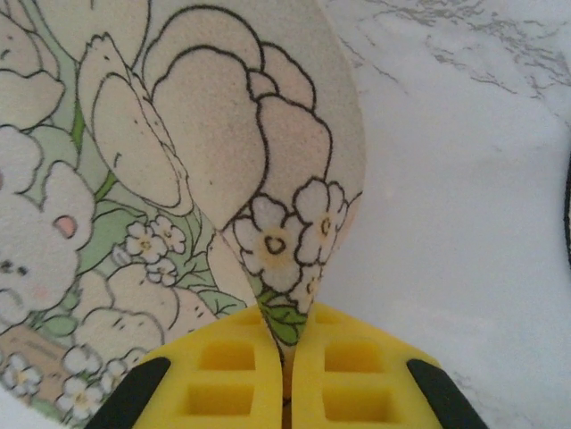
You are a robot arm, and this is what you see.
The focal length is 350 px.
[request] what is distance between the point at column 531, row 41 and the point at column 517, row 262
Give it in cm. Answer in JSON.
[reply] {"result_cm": 7}
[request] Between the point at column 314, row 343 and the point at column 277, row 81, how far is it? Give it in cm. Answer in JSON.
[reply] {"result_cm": 5}
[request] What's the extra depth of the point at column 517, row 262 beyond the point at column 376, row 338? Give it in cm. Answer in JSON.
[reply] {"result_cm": 4}
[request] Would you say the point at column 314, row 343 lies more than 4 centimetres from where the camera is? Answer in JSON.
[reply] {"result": true}
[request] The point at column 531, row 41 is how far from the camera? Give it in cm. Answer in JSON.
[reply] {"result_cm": 10}
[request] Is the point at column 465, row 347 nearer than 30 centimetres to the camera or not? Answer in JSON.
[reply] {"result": true}
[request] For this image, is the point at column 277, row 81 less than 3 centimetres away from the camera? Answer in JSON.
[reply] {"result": false}
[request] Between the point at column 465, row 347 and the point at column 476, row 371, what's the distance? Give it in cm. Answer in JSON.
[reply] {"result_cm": 1}
